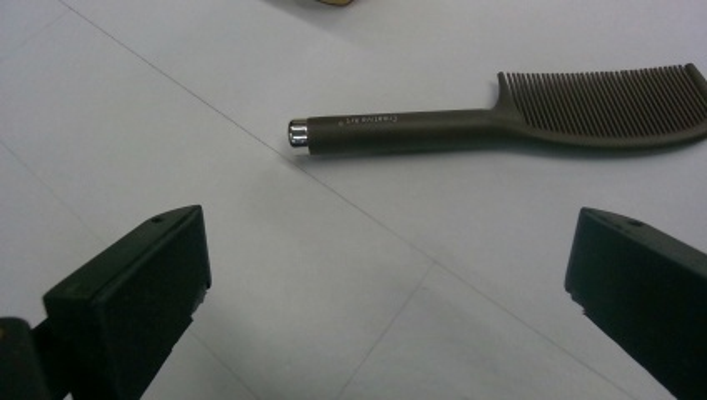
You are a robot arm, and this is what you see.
> Give the pixel coordinates of a comb.
(501, 124)
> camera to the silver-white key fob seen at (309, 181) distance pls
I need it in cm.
no silver-white key fob in this image
